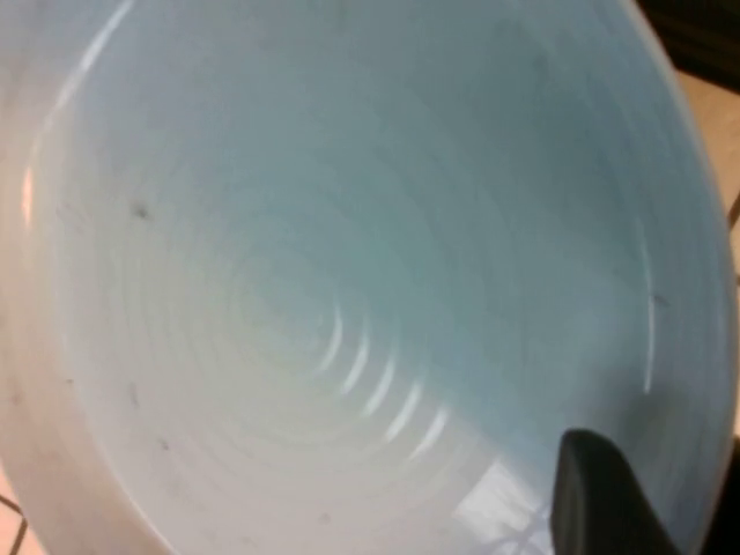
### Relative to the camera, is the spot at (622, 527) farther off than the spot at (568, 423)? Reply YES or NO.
NO.

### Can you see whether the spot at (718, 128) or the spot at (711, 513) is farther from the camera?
Of the spot at (718, 128) and the spot at (711, 513), the more distant from the viewpoint is the spot at (718, 128).

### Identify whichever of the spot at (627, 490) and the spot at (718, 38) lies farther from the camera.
As for the spot at (627, 490) and the spot at (718, 38), the farther away is the spot at (718, 38).

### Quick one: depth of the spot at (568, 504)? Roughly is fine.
The distance between the lens and the spot at (568, 504) is 103 millimeters.

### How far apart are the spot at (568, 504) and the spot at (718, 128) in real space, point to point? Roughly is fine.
Between the spot at (568, 504) and the spot at (718, 128), the distance is 136 millimeters.

